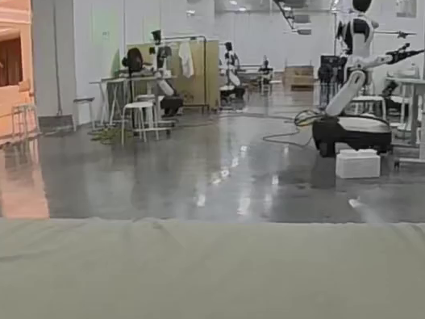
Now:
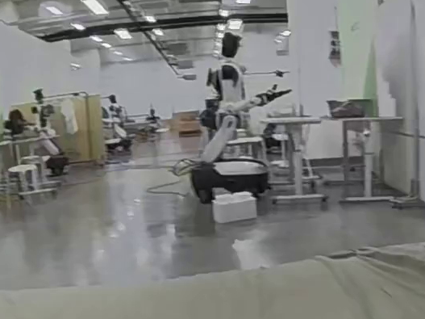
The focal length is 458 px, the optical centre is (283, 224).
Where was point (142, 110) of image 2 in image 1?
[256, 60]
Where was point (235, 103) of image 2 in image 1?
[364, 58]
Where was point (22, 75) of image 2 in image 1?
[138, 16]
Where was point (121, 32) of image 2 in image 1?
out of view
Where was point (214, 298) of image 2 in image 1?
[392, 249]
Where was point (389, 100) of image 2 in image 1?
out of view
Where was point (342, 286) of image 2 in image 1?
out of view
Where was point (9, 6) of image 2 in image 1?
out of view
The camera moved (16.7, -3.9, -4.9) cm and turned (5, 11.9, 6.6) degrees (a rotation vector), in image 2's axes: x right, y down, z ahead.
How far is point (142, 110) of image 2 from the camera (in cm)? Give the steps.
Match in image 1: (256, 60)
Lens distortion: too large to triangulate
Depth ~ 702.8 cm
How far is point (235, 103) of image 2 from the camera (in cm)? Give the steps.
Match in image 1: (364, 58)
Lens distortion: too large to triangulate
Depth ~ 390.4 cm
